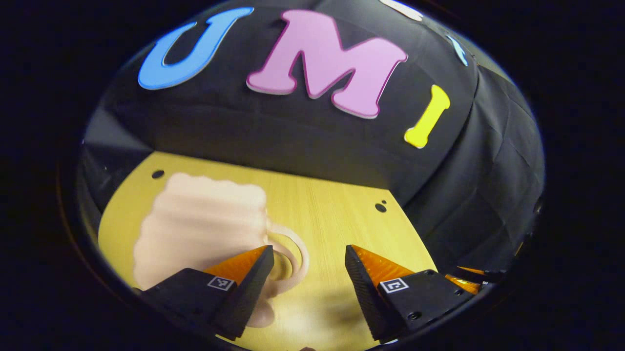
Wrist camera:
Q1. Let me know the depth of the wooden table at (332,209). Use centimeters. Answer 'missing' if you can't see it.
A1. 49.7 cm.

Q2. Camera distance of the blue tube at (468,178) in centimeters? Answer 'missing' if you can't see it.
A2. missing

